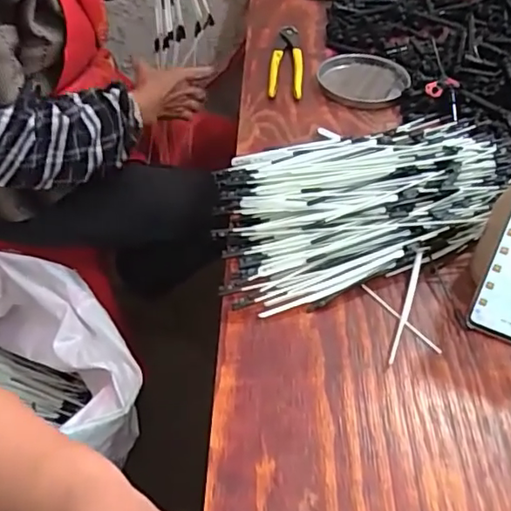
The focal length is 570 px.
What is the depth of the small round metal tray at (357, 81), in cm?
84.8
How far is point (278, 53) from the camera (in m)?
0.865
